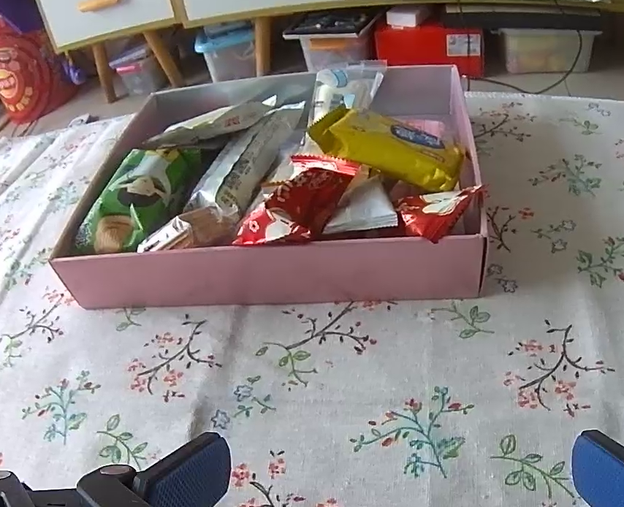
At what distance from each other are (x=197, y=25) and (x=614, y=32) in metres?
0.96

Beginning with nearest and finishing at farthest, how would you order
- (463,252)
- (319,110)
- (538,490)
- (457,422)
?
(538,490) < (457,422) < (463,252) < (319,110)

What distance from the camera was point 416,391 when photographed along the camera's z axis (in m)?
0.25

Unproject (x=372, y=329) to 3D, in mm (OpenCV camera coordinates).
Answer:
(32, 40, 285)

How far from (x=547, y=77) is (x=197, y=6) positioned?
2.572 ft

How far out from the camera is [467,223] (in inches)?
11.18

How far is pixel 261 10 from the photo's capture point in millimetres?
1105

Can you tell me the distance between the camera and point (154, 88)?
1.35m

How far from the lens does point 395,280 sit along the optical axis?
284 mm

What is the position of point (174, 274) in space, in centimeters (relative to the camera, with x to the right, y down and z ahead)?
(-7.7, 1.1, 29.9)

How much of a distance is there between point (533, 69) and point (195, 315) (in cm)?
104.2

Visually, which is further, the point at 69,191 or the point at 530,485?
the point at 69,191

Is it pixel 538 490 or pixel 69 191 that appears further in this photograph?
pixel 69 191

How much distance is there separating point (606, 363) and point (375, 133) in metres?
0.18

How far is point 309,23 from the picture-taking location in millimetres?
1132

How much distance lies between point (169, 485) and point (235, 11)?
1181 millimetres

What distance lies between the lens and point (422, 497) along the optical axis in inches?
8.40

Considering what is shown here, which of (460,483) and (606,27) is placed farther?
(606,27)

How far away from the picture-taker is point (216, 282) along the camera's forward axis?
30.0 cm

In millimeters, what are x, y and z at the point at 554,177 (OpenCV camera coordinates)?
(165, -55, 347)

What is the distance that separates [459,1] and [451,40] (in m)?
0.09

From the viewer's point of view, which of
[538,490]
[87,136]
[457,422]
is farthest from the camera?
[87,136]

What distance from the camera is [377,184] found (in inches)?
11.59
